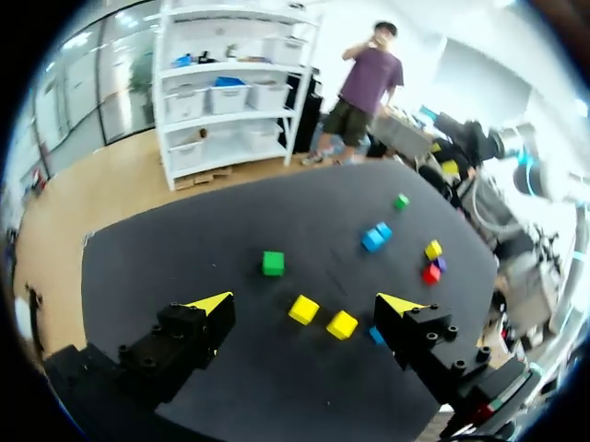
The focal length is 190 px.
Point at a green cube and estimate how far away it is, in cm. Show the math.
Position in the image: (273, 261)
Opposite edges: (273, 251), (273, 275)
Apparent size = 275 - 251 = 24 px
Physical size ~ 3.9 cm
Depth = focal length * physical size / apparent size = 190 * 3.9 / 24 = 30.9 cm
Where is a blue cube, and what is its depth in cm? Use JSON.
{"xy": [371, 239], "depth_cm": 37.8}
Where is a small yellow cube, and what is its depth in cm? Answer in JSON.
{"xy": [433, 250], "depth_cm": 40.5}
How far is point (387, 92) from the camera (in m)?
1.198
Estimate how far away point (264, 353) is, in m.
0.227
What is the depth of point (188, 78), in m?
1.029
